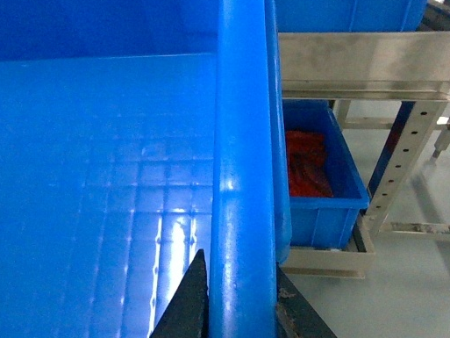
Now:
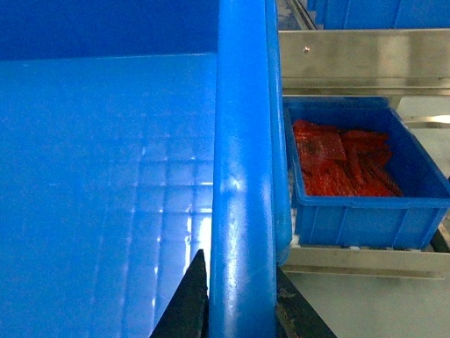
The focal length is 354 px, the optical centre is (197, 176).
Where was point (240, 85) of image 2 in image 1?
moved
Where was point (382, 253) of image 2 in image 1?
[301, 252]
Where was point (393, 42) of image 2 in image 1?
hidden
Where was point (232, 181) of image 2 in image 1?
moved
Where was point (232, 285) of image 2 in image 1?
moved
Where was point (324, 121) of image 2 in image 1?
hidden
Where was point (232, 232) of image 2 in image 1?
moved
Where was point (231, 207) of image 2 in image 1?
moved
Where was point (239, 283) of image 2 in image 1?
moved
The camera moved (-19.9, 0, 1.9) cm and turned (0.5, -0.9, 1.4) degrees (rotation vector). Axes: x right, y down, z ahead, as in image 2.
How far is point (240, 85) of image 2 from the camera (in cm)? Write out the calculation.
Match in image 1: it moved, so can't triangulate
Estimated depth ≈ 10.5 cm
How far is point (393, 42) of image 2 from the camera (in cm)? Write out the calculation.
Match in image 1: hidden, so can't triangulate
Estimated depth ≈ 52.1 cm
